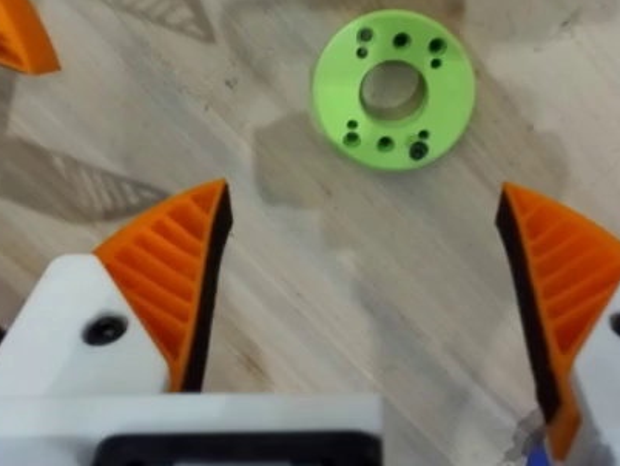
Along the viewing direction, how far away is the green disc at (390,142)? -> about 32.4cm
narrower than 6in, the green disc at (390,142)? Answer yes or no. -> yes
